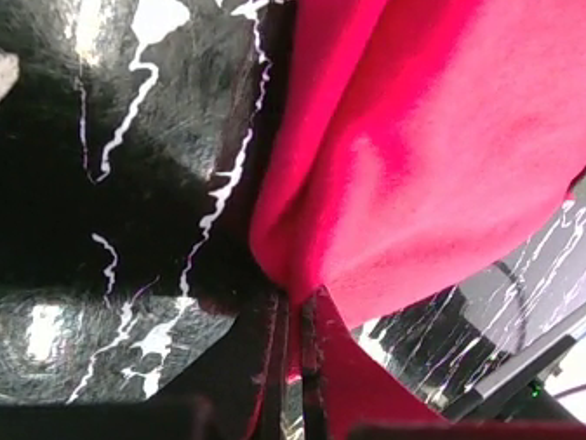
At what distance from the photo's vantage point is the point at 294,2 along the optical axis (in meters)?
0.10

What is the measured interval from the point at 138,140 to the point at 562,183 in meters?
0.17

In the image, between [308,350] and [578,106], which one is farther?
[578,106]

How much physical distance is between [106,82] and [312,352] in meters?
0.05

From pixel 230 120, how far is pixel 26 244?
3.5cm

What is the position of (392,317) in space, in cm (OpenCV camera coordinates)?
(3.3, 3.3, 22.7)

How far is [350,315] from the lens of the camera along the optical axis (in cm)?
16.9

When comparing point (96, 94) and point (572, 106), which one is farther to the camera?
point (572, 106)

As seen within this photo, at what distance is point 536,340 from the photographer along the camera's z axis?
50.3cm

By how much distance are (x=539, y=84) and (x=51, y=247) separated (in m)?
0.11

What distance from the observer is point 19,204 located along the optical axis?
0.09 meters

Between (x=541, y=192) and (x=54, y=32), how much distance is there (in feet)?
0.56

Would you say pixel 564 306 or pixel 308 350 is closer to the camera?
pixel 308 350

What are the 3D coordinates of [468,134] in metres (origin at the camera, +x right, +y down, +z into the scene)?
(0.037, -0.018, 0.140)

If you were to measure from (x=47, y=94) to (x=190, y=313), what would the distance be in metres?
0.07

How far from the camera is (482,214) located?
0.19 metres

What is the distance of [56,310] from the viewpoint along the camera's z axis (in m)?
0.11

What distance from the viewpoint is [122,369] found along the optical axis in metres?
0.13

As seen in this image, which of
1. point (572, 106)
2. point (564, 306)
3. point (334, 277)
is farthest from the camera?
point (564, 306)

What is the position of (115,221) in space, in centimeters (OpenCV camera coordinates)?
(-2.7, 0.0, 10.3)

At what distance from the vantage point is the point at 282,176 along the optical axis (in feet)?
0.39

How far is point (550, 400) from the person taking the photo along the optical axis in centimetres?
54.1

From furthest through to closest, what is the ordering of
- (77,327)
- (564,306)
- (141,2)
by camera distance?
1. (564,306)
2. (77,327)
3. (141,2)
